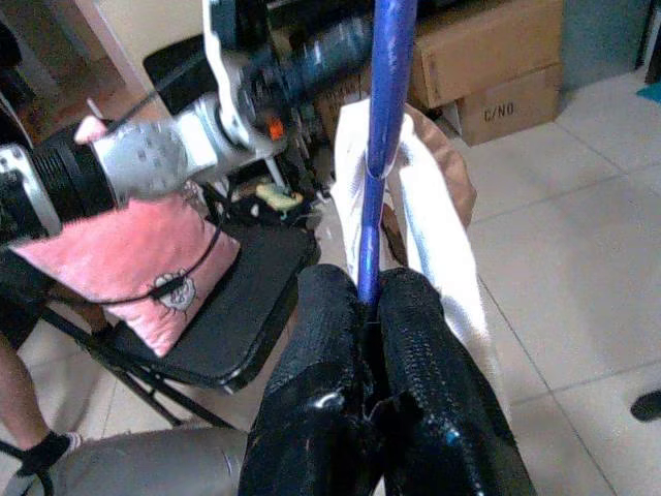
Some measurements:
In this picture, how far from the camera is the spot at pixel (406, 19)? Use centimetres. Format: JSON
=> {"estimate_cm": 6.8}
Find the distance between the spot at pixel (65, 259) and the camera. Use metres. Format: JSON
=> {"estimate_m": 0.696}
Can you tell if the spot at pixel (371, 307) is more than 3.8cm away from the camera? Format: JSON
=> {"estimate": true}
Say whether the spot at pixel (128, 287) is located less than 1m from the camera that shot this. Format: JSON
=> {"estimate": true}
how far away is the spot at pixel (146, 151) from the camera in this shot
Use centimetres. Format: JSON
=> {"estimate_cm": 29.9}
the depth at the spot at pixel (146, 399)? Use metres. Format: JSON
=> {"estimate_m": 1.043}
